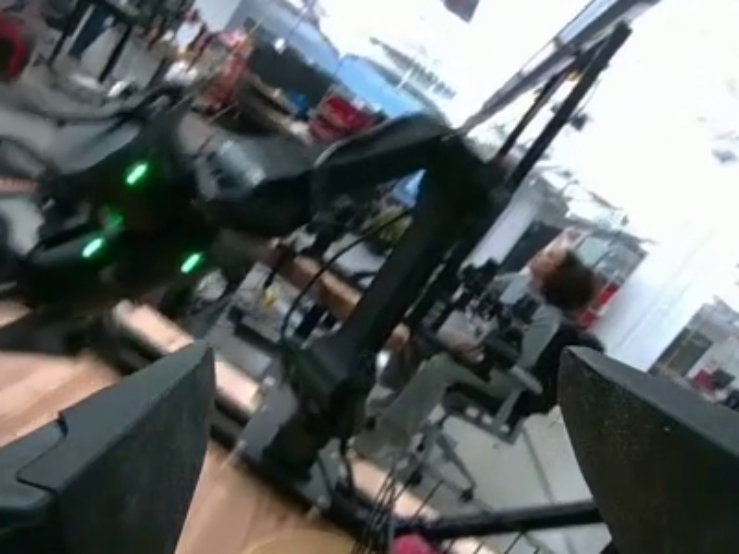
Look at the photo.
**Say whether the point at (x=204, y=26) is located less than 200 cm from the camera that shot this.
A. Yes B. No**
B

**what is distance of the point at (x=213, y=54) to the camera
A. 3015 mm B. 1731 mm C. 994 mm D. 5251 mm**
D

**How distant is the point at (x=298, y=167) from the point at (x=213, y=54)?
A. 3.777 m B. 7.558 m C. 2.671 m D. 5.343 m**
D

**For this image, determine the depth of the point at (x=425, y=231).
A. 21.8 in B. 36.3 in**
A

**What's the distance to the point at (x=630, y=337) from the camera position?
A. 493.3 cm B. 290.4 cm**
A

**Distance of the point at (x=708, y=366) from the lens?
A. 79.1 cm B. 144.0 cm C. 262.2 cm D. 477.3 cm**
D

